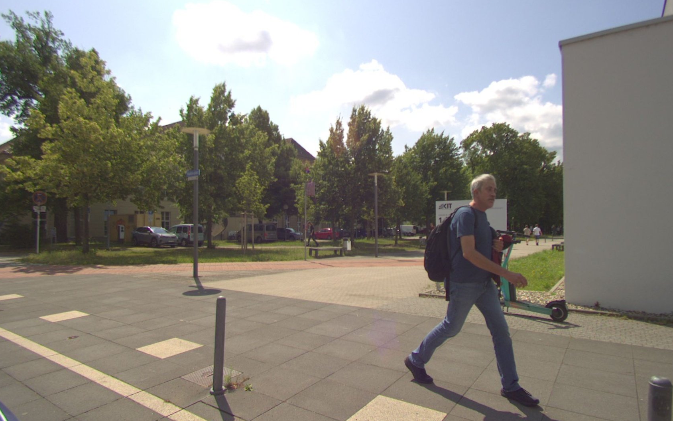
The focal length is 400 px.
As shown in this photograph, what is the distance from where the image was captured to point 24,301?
7317mm

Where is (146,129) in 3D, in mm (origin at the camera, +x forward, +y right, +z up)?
(18948, -9262, 3809)

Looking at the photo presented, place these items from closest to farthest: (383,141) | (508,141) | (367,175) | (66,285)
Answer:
(66,285), (367,175), (383,141), (508,141)

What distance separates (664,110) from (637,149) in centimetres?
62

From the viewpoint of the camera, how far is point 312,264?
47.6 ft

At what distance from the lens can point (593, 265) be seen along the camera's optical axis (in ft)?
22.0

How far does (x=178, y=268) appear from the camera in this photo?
42.6 feet

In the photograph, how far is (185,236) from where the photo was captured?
3211 centimetres

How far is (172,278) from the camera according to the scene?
10290mm

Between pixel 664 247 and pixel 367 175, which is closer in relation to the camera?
pixel 664 247

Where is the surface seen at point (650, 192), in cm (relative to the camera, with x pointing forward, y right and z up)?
(633, 477, 26)

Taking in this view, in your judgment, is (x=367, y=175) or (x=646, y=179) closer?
(x=646, y=179)

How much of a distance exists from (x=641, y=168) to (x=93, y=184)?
719 inches

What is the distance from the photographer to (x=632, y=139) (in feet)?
21.3

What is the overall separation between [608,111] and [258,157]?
61.2ft

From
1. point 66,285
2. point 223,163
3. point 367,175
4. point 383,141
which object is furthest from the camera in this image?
point 383,141

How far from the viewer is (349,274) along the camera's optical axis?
37.3 feet

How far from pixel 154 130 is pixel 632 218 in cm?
1891

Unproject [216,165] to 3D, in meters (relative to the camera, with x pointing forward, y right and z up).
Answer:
(22.05, -6.76, 2.44)

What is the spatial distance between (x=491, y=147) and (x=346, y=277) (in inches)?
2414

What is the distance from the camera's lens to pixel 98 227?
130ft

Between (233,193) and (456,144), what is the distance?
22486 mm

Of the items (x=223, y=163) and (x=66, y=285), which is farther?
(x=223, y=163)
